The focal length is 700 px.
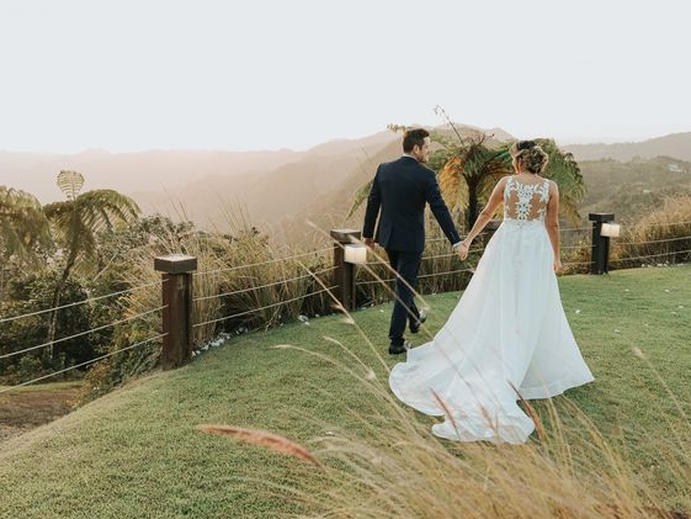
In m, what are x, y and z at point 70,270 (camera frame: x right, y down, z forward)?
(-6.88, 0.28, 17.29)

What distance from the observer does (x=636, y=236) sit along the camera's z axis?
10594 mm

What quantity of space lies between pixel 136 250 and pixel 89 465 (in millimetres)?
3530

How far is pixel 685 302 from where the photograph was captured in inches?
282

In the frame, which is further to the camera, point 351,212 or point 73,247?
point 73,247

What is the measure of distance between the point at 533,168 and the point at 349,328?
2.26m

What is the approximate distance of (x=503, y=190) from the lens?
14.2ft

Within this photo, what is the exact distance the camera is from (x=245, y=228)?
6540mm

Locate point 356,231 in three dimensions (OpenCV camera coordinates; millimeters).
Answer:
(103, -265, 6533)

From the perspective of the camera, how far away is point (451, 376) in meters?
4.11

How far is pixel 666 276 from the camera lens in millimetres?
8816

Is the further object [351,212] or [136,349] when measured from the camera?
[351,212]

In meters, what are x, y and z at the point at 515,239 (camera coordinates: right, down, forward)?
(1.02, -0.12, 4.22)

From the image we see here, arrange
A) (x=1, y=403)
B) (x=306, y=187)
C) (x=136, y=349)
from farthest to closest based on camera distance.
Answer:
(x=306, y=187), (x=1, y=403), (x=136, y=349)

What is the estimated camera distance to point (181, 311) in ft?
16.6

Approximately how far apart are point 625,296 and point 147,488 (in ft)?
19.3

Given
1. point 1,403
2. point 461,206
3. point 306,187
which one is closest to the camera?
point 1,403

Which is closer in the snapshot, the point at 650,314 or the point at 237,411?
the point at 237,411

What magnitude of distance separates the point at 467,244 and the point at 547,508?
10.8ft

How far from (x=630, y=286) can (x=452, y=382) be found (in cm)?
496

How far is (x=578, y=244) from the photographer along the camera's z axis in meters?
11.1

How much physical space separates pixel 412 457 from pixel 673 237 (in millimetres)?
9920

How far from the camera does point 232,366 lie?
483 centimetres
